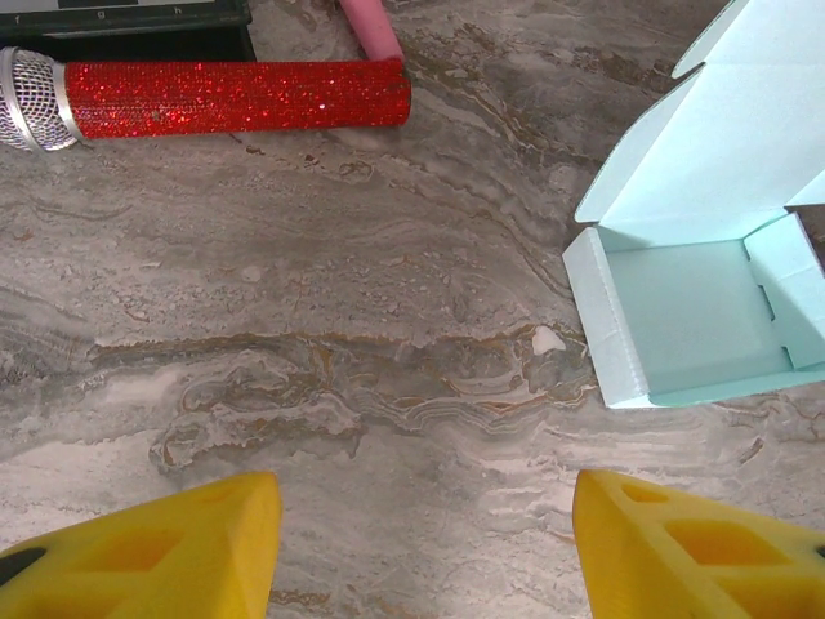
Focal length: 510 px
<question>If this image were projected onto a see-through screen, is the box at (698, 280) on the left or right for viewers behind the screen?
(1) right (2) left</question>
<answer>2</answer>
<question>Which way in the image should the lid at (731, 145) be dragged so it ends up nearer the pink tube at (368, 18), right or left?
(1) right (2) left</question>
<answer>2</answer>
<question>If someone viewed this photo upside down, would the pink tube at (368, 18) look lower than the lid at (731, 145) to them?
(1) no (2) yes</question>
<answer>2</answer>
